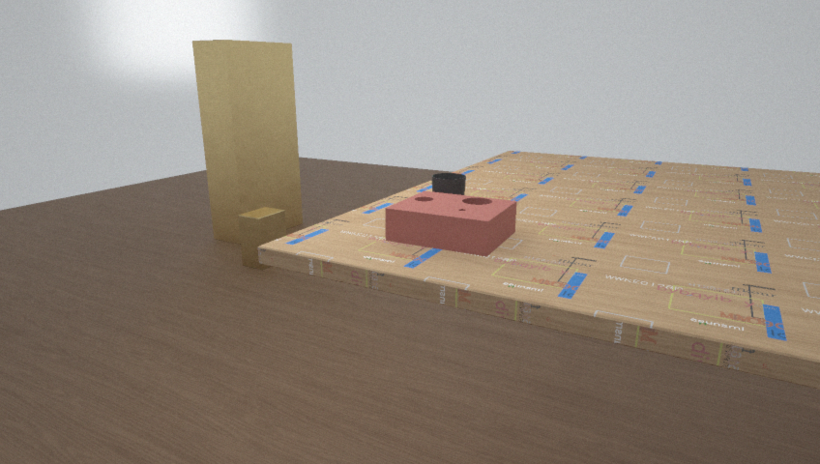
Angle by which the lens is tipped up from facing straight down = 73 degrees
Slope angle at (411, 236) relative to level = 90 degrees
